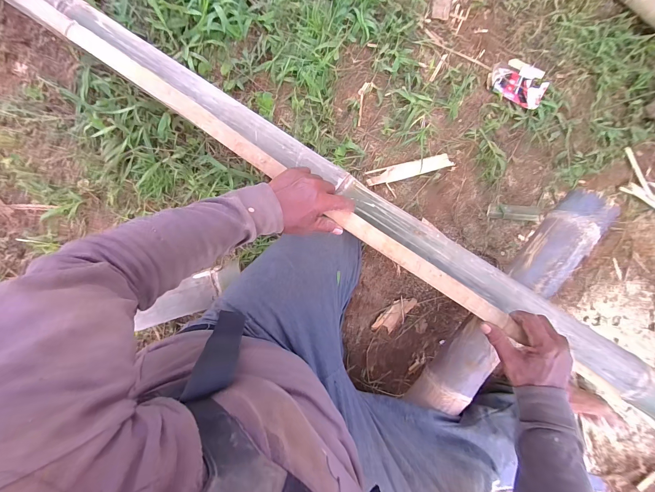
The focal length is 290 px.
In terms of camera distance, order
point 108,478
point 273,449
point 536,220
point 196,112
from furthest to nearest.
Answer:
point 536,220, point 196,112, point 273,449, point 108,478

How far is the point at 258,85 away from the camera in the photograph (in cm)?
69.0

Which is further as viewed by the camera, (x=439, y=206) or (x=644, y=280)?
(x=644, y=280)

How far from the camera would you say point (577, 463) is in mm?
354

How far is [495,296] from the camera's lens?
1.691ft

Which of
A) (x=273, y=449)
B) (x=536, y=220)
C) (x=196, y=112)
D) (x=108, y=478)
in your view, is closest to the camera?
(x=108, y=478)

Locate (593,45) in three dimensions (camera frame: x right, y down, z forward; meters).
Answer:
(0.705, -0.531, 0.759)

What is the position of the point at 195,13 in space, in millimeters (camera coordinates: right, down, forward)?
(-290, -511, 629)

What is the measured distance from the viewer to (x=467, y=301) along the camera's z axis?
447mm

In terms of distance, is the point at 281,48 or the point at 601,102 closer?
the point at 281,48

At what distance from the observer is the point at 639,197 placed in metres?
0.788

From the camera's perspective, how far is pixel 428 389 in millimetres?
590

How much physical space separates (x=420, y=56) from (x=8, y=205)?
101.2cm

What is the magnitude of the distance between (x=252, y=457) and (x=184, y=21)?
2.752ft

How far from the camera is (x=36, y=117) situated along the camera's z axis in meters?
0.631

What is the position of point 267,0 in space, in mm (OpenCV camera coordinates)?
(-141, -576, 672)

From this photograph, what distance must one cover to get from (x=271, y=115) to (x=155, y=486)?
27.17 inches

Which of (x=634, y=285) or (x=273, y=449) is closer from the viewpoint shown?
(x=273, y=449)

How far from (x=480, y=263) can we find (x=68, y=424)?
22.08 inches

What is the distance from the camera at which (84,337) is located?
181mm

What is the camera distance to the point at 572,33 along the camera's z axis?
0.758 m

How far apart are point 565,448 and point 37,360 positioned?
1.753 ft

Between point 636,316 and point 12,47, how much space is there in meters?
1.648
